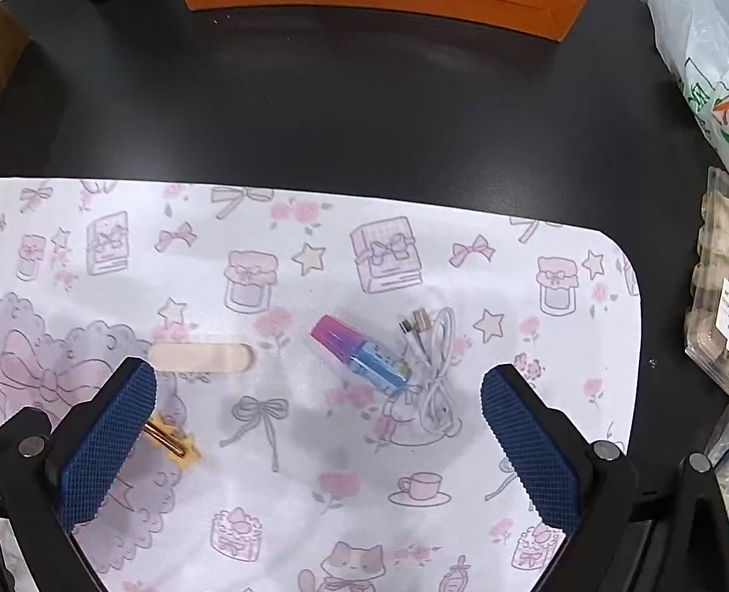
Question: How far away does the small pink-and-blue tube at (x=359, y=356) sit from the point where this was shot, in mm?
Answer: 200mm

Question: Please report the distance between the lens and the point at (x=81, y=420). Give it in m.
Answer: 0.073m

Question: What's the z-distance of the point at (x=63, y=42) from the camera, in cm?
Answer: 25.6cm

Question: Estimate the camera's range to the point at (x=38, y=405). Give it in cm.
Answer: 20.5cm

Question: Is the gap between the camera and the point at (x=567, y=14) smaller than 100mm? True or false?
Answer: false

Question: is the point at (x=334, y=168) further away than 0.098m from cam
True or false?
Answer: true

